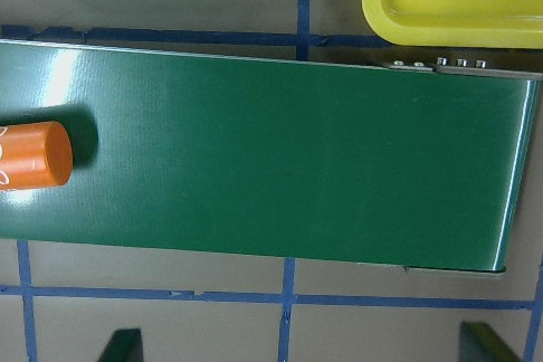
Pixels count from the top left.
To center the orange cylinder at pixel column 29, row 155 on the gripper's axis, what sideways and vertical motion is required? 16.9 centimeters left; 3.2 centimeters up
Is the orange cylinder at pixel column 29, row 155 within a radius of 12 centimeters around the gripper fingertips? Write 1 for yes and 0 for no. 0
